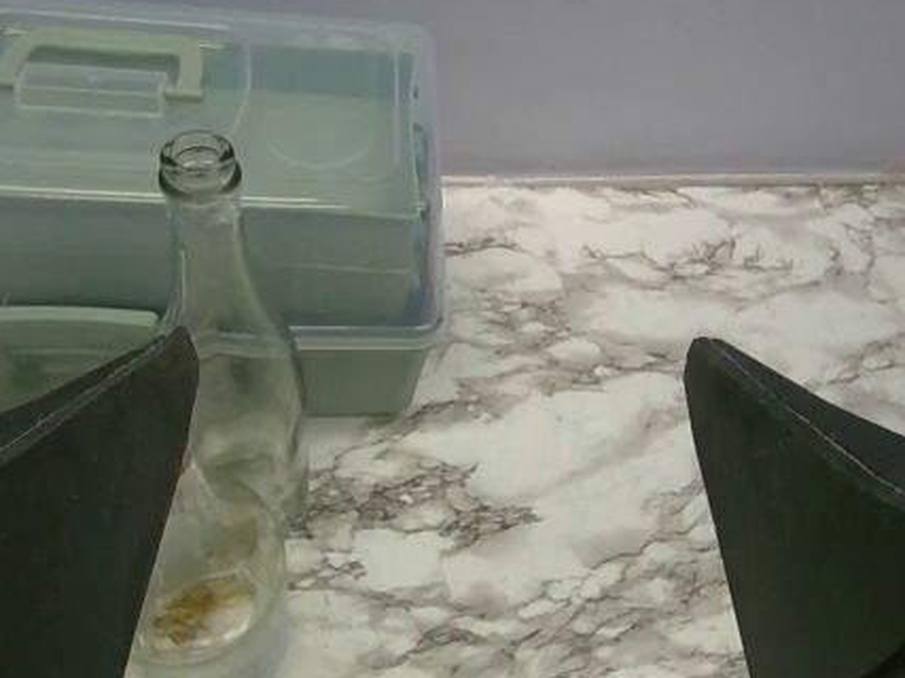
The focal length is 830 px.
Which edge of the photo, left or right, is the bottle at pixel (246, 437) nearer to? left
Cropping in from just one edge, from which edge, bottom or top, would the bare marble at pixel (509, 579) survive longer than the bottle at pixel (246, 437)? top
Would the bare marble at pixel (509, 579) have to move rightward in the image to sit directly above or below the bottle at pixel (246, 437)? no
